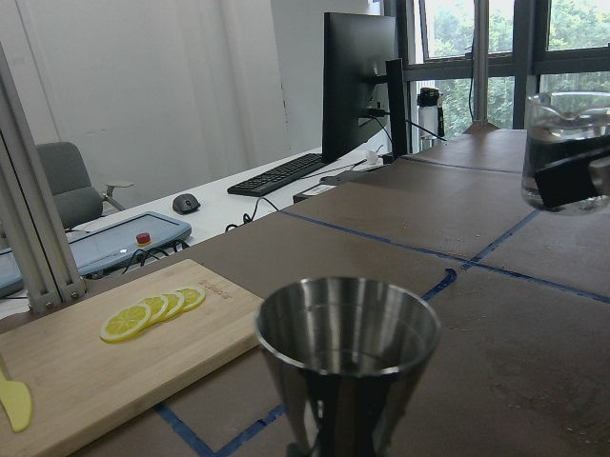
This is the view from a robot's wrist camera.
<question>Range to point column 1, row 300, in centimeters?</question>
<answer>87.0 centimeters</answer>
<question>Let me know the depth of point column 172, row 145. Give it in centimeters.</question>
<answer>273.8 centimeters</answer>
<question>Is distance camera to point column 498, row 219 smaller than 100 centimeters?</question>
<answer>yep</answer>
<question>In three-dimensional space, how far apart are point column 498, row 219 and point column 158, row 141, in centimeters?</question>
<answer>236.4 centimeters</answer>
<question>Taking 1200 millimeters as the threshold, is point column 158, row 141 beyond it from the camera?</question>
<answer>yep</answer>
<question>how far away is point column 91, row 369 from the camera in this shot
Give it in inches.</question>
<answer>17.2 inches</answer>
